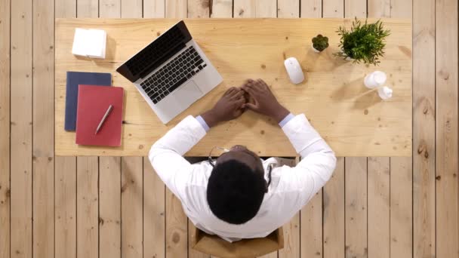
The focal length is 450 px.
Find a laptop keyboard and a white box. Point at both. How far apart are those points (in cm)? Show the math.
Laptop keyboard: pixel (173, 75), depth ≈ 190.4 cm
White box: pixel (89, 43), depth ≈ 191.0 cm
Offset in the image plane ≈ 38.2 cm
Depth offset = 191.0 − 190.4 = 0.6 cm
Total distance = √(offset in the image plane² + depth offset²) = √(38.2² + 0.6²) = 38.2 cm
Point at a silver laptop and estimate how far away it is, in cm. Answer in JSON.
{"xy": [171, 72], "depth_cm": 190.2}
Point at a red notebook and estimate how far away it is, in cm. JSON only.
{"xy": [95, 114], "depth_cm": 192.6}
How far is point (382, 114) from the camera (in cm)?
192.3
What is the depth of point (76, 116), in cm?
193.1
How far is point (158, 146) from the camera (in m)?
1.86
